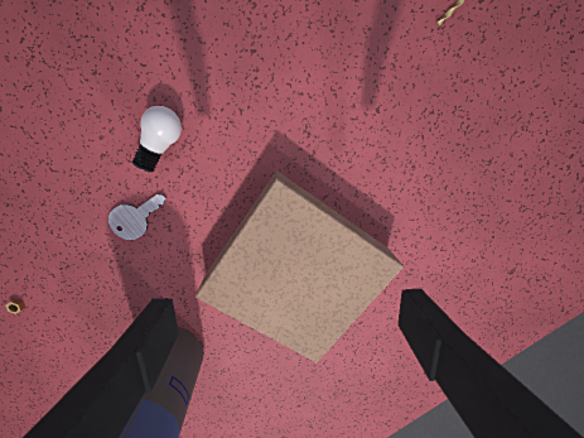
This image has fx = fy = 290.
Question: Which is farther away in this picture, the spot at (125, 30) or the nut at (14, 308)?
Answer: the nut at (14, 308)

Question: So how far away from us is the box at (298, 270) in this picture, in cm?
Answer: about 19.1 cm

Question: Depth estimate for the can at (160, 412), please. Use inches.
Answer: about 6.7 in

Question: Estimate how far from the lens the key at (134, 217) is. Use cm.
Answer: about 20.4 cm

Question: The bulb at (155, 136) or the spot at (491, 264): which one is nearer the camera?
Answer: the bulb at (155, 136)

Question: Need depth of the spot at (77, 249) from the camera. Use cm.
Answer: about 21.3 cm

